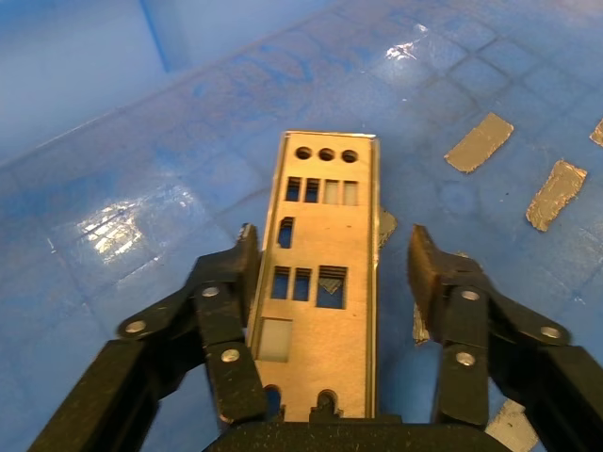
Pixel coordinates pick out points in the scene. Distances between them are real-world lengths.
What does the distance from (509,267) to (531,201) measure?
44mm

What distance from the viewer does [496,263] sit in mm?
185

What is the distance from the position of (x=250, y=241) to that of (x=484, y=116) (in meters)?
0.172

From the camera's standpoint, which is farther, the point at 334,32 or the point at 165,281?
the point at 334,32

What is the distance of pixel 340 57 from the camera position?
0.276m

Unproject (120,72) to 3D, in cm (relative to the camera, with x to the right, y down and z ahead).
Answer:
(-10.4, -8.8, 23.8)

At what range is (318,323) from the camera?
15.5 centimetres

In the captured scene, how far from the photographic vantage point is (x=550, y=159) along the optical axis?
0.221 metres

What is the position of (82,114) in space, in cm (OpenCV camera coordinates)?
(-12.5, -6.4, 23.8)

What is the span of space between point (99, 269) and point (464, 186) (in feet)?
0.603

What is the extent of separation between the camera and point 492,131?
23.4 centimetres

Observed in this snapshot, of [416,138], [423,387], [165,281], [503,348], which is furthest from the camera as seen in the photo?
[416,138]

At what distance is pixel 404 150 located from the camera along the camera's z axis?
228 mm

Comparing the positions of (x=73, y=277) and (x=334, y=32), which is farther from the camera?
(x=334, y=32)

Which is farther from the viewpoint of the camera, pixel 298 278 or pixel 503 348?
pixel 298 278

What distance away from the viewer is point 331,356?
14.7 centimetres

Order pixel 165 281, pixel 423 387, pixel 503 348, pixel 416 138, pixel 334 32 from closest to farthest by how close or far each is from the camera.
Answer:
pixel 503 348 < pixel 423 387 < pixel 165 281 < pixel 416 138 < pixel 334 32

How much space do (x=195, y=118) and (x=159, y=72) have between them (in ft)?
0.130

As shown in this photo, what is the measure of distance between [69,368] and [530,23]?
14.30 inches

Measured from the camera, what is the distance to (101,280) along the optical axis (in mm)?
187

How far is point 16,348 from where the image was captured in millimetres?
171

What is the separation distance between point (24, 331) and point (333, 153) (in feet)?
0.517

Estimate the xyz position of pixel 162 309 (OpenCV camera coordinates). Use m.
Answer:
(-0.038, 0.023, 0.113)
